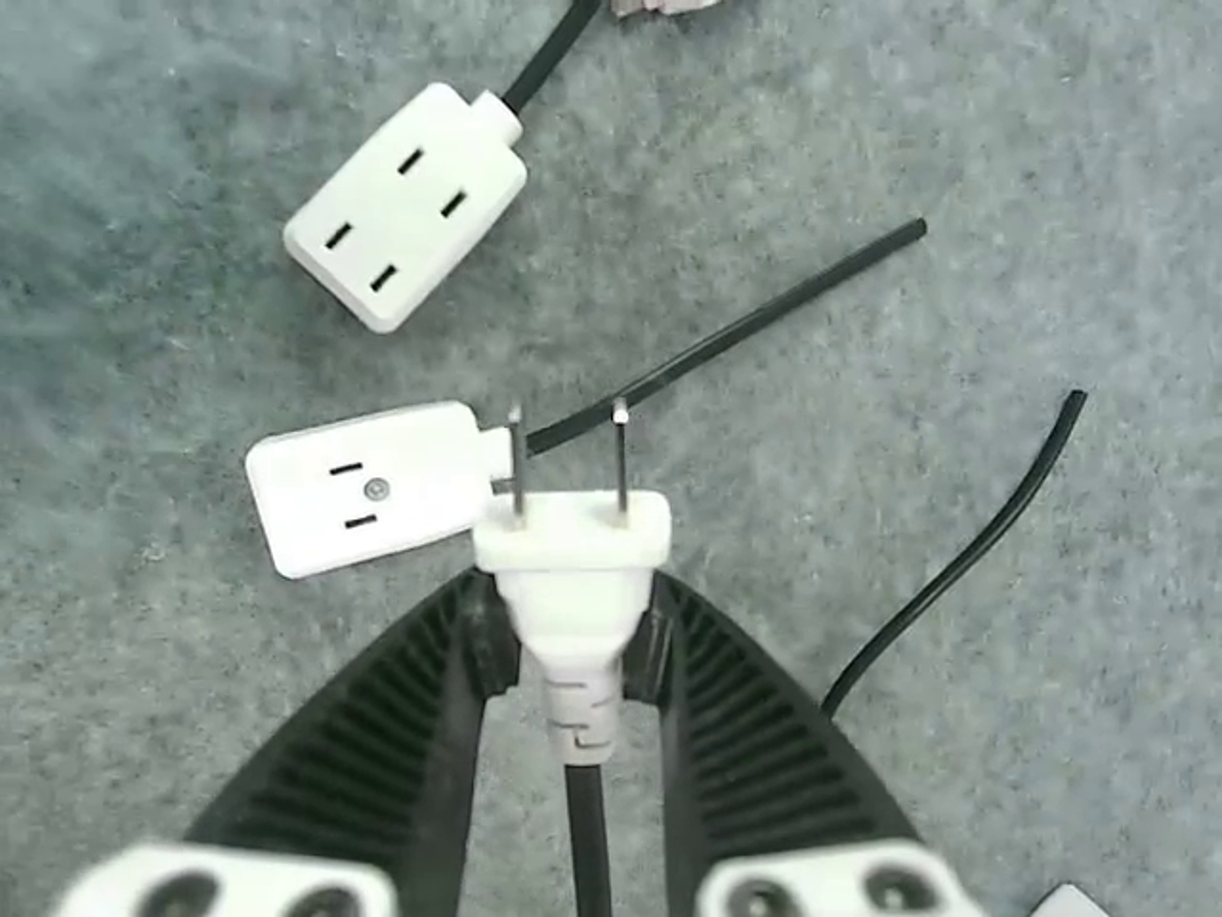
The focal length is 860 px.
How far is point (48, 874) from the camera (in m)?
0.199
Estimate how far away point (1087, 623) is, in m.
0.256
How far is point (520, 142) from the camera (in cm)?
20.3
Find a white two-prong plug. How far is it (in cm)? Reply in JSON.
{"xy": [573, 554], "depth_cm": 11.3}
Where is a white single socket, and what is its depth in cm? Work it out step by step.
Location: (358, 497)
Endpoints: (368, 416), (404, 551)
Span in the image = √((404 - 368)² + (551 - 416)²) = 140 px
Physical span ≈ 3.1 cm
Depth = focal length · physical span / span in the image = 860 · 3.1 / 140 = 19.0 cm
